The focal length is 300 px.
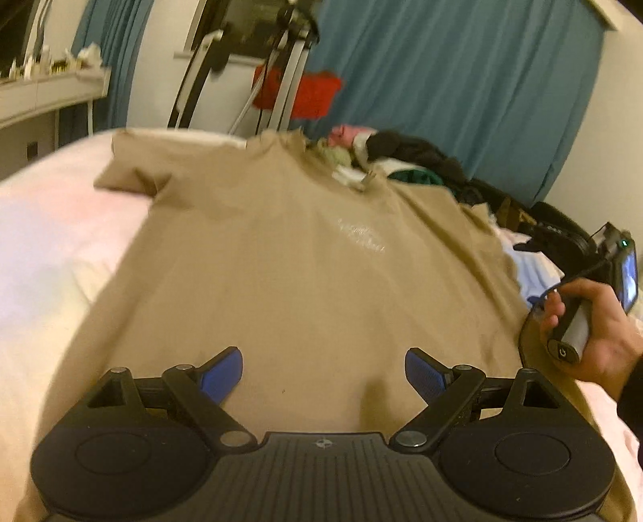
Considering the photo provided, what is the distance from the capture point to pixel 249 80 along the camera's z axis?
1.290 m

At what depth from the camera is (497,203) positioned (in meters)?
1.544

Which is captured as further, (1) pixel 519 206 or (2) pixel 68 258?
(1) pixel 519 206

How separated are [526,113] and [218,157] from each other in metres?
1.831

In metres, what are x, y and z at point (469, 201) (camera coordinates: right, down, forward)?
(0.659, -0.347, 1.221)

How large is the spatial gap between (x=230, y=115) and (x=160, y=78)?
51.5 cm

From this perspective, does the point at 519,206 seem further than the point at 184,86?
Yes

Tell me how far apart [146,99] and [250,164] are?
5.052 feet

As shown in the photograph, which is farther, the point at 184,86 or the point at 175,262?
the point at 184,86

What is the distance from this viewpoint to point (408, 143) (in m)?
1.131

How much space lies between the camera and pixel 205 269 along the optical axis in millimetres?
235

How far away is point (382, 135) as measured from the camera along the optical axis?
113.5 centimetres

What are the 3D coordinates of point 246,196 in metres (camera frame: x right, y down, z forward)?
(-0.091, -0.095, 0.333)

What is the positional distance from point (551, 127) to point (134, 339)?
2.185m

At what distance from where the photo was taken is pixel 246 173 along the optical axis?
14.71 inches

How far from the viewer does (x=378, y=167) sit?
1.167 meters

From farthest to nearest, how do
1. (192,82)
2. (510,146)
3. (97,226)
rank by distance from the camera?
(510,146) → (192,82) → (97,226)

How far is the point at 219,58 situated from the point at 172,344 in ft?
5.418

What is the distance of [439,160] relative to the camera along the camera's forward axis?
1.156 meters

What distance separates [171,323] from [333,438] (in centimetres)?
16.5

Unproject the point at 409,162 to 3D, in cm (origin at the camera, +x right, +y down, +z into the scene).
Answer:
(35.2, -48.1, 115.0)

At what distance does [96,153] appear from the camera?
33.6 cm

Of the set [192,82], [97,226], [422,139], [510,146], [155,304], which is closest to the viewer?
[155,304]
